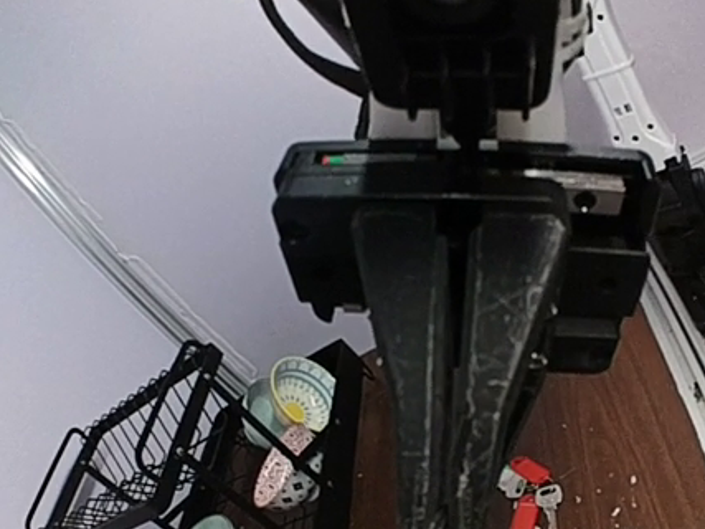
distance camera to the spot at (x=261, y=457) (centimetres) ... 78.3
the spot at (x=390, y=118) depth (from camera) (centimetres) ... 13.8
Euclidean the spot at (x=261, y=457)–the spot at (x=440, y=273) (centimetres) ... 74.1
the spot at (x=256, y=308) distance from the spot at (x=616, y=142) (centimetres) ... 65.2
the spot at (x=440, y=273) distance from lens (centimetres) ... 11.5
farther target (the spot at (x=14, y=276), the spot at (x=471, y=27)) ... spot at (x=14, y=276)
